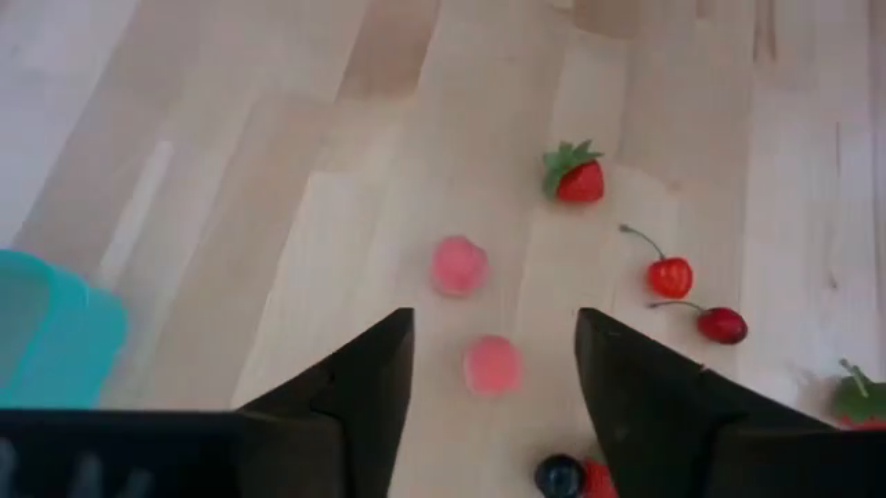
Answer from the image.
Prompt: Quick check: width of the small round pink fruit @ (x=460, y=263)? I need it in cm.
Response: 3.1 centimetres

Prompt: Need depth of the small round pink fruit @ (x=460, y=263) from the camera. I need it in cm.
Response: 24.3 centimetres

